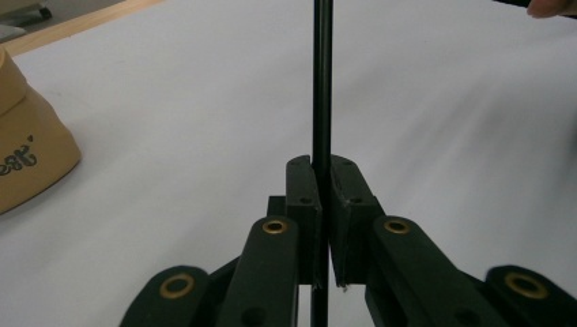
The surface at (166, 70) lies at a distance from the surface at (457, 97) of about 269 millimetres.
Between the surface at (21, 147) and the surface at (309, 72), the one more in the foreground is the surface at (21, 147).
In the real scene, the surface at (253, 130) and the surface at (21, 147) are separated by 144 millimetres, point to point.
